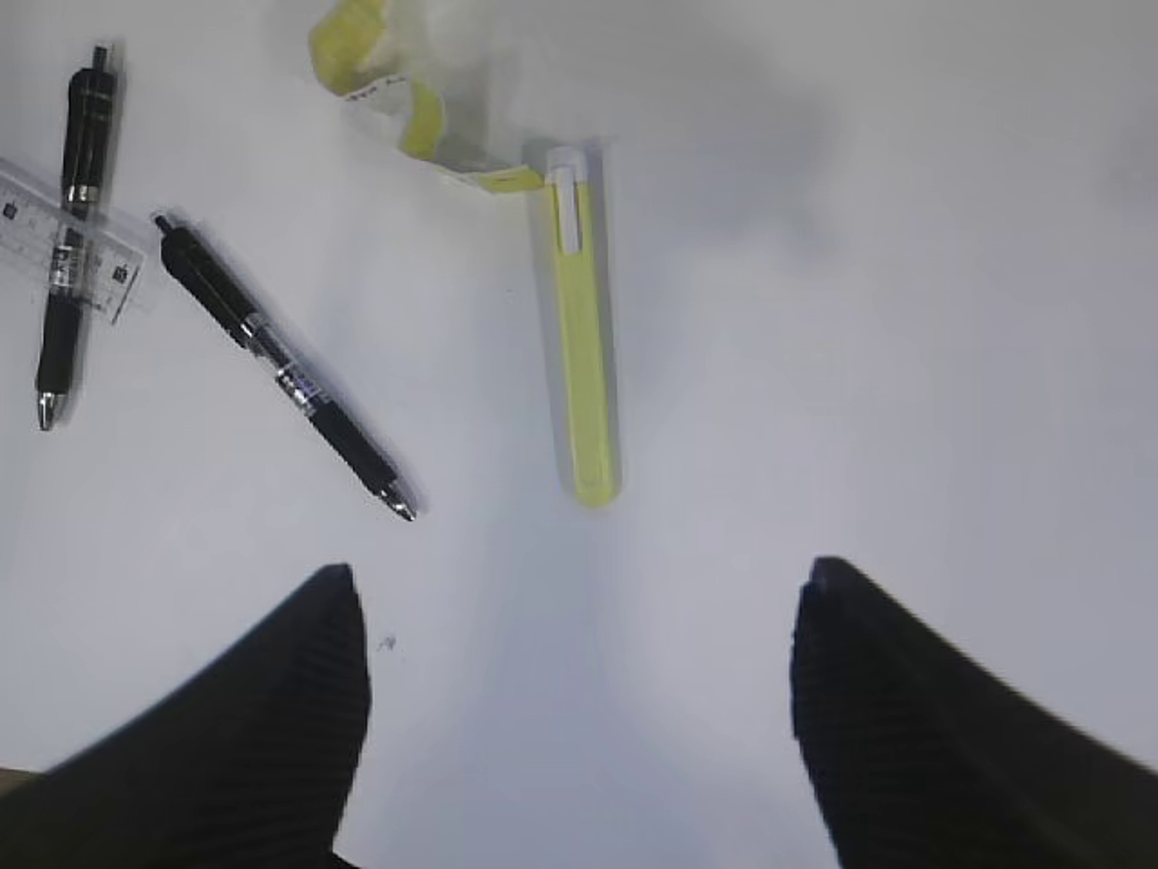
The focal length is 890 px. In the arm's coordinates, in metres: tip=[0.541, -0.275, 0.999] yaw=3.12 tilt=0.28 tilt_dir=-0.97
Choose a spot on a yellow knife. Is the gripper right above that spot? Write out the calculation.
Yellow knife: pixel (581, 344)
Spot straight below the gripper: (658, 360)
Error right in the image ≈ -0.026 m
Error up in the image ≈ 0.006 m
Image right, in the arm's axes = (cos(yaw), sin(yaw)) = (cos(3.12), sin(3.12)) = (-1.000, 0.022)
Image up, in the arm's axes = (-sin(yaw), cos(yaw)) = (-0.022, -1.000)
Move = error right · image right + error up · image up = -0.026 · (-1.000, 0.022) + 0.006 · (-0.022, -1.000) = (0.026, -0.007) m
Goal = tip + move = (0.541, -0.275) + (0.026, -0.007) = (0.567, -0.282) m
Length of the move = √(0.026² + (-0.007)²) = 0.027 m
Lined up (within 0.02 m)? 0.027 ≥ 0.02, so no
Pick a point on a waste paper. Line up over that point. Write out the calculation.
Waste paper: pixel (391, 82)
Spot straight below the gripper: (658, 360)
Error right in the image ≈ -0.094 m
Error up in the image ≈ 0.096 m
Image right, in the arm's axes = (cos(yaw), sin(yaw)) = (cos(3.12), sin(3.12)) = (-1.000, 0.022)
Image up, in the arm's axes = (-sin(yaw), cos(yaw)) = (-0.022, -1.000)
Move = error right · image right + error up · image up = -0.094 · (-1.000, 0.022) + 0.096 · (-0.022, -1.000) = (0.092, -0.098) m
Goal = tip + move = (0.541, -0.275) + (0.092, -0.098) = (0.633, -0.373) m
Length of the move = √(0.092² + (-0.098)²) = 0.134 m
Already lined up (within 0.02 m)? 0.134 ≥ 0.02, so no
